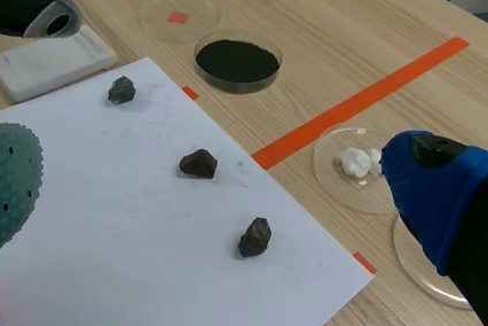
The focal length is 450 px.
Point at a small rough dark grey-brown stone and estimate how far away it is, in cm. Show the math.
Pixel: (254, 241)
Opposite edges: (243, 256), (267, 224)
Size in the image = √((267 - 243)² + (256 - 224)²) = 40 px
Physical size ≈ 2.8 cm
Depth = focal length · physical size / size in the image = 450 · 2.8 / 40 = 31.5 cm
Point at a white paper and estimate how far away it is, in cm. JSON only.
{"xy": [130, 307], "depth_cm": 28.6}
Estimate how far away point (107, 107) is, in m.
0.400
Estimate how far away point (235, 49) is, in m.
0.469
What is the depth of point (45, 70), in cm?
40.3
